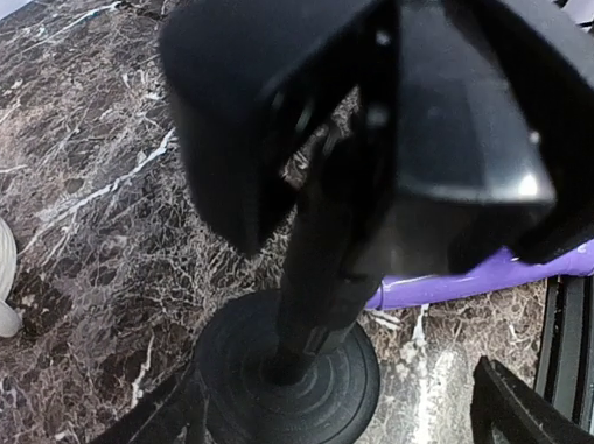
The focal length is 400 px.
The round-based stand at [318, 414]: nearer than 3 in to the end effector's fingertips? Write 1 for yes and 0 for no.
0
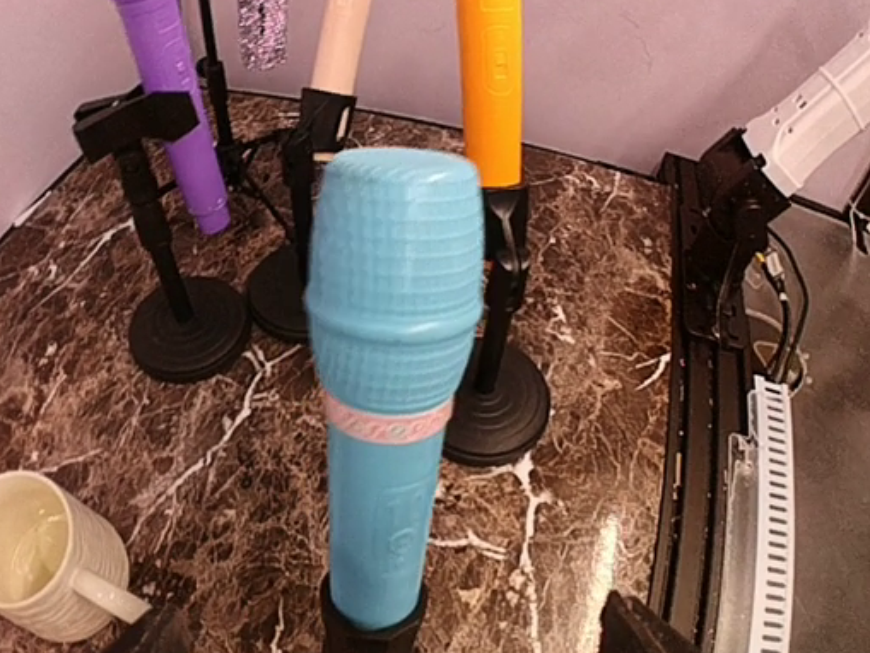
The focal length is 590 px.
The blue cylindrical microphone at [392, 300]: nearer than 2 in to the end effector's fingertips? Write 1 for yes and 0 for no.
0
